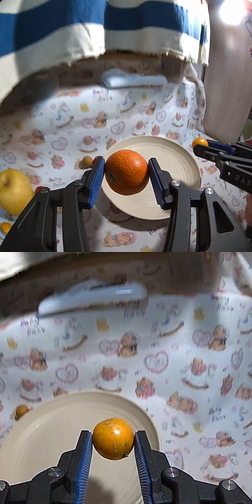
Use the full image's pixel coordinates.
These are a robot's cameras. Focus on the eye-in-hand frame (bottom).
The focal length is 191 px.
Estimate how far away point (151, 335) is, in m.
0.244
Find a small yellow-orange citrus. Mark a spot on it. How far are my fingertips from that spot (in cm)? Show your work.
Where the fingertips would meet: pixel (114, 439), depth: about 12.9 cm
Small yellow-orange citrus: pixel (113, 439), depth: about 11.1 cm
Ahead = object depth - fingertip depth = 11.1 - 12.9 = -1.8 cm
Right of the fingertips: about -0.1 cm
Down from the fingertips: about -0.5 cm
Distance = sqrt(ahead^2 + right^2 + down^2) = sqrt((-1.8)^2 + (-0.1)^2 + (-0.5)^2) = 1.9 cm
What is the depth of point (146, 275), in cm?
29.1
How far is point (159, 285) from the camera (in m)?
0.284
